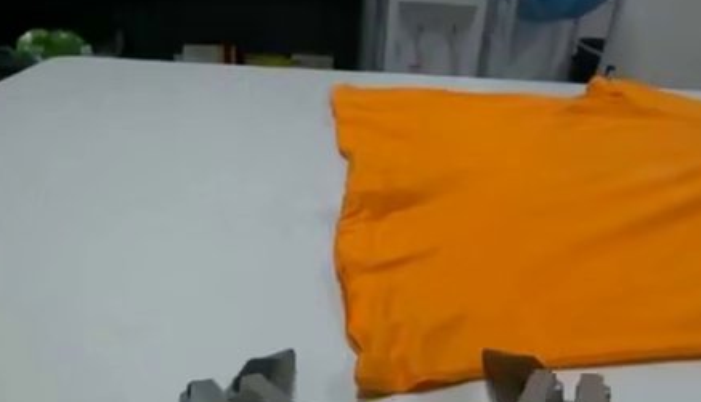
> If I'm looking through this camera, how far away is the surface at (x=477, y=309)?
0.26m
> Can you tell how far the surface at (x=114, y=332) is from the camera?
0.24m
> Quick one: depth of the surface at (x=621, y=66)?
2.05m
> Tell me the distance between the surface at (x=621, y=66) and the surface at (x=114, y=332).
2.23m
